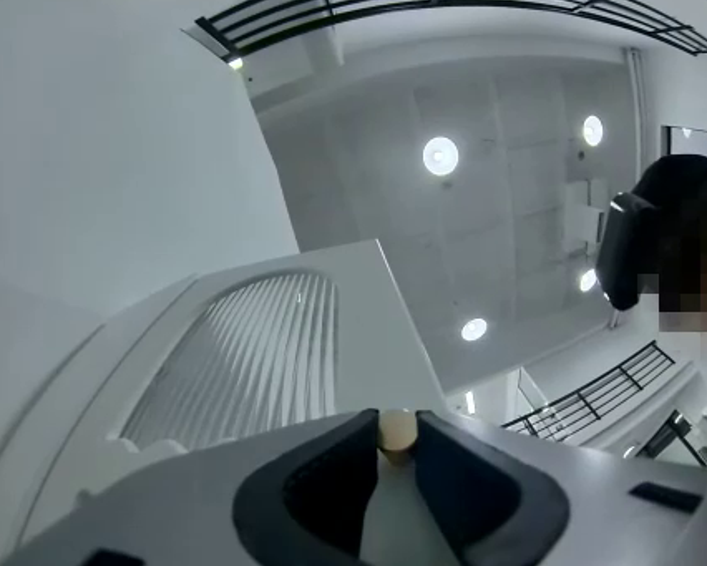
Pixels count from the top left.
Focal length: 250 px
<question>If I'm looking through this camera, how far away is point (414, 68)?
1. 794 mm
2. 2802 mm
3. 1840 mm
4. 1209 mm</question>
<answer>2</answer>
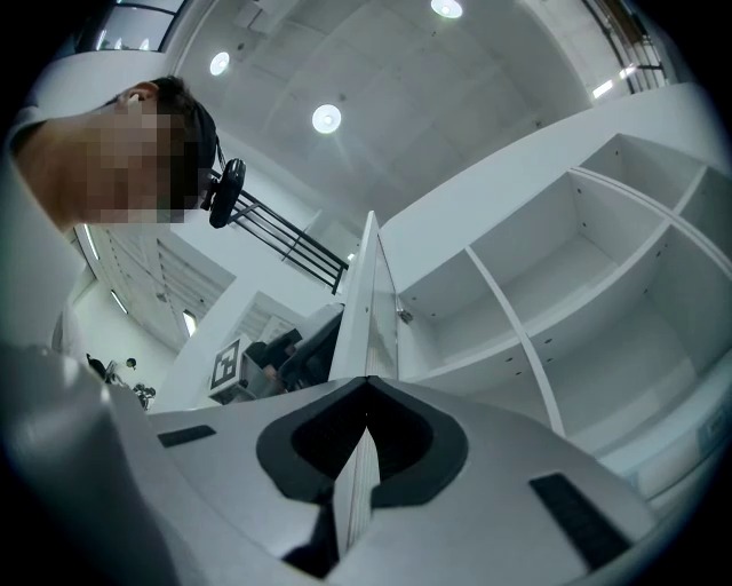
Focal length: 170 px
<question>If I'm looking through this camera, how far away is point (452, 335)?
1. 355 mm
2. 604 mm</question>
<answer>2</answer>
